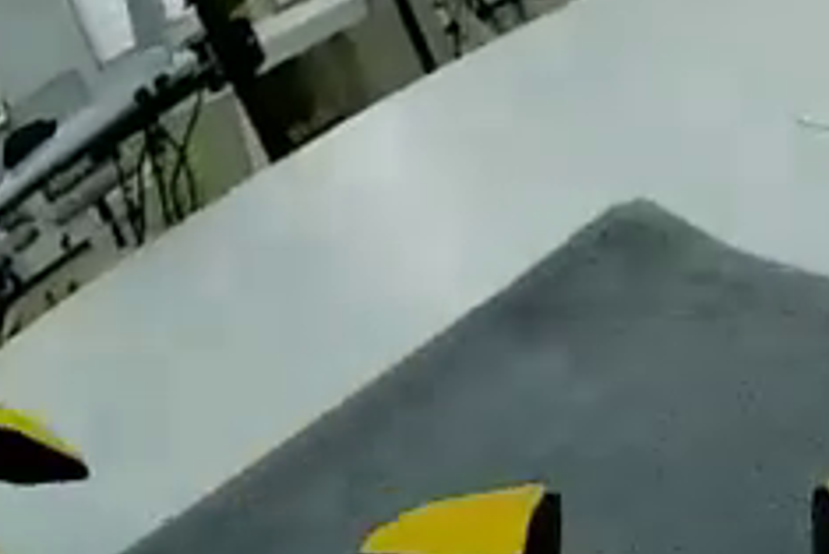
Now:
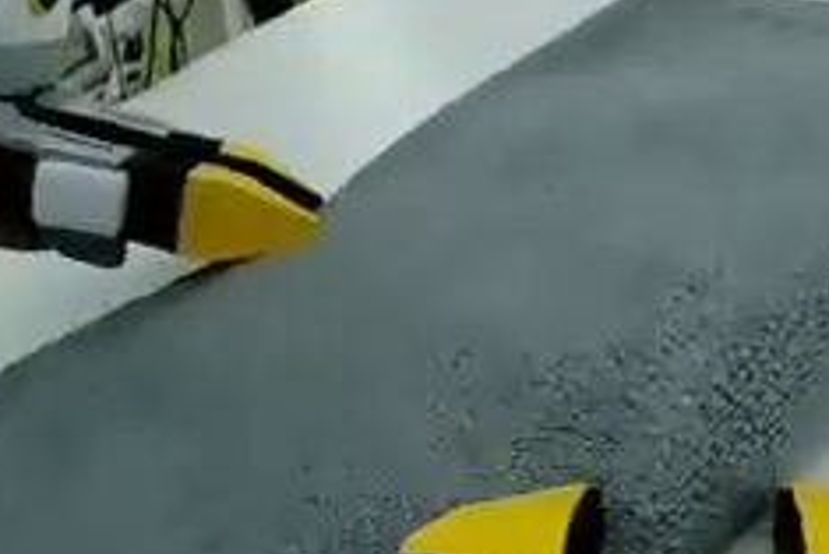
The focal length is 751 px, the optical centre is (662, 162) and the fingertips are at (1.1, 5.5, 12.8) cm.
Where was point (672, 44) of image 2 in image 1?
[618, 311]
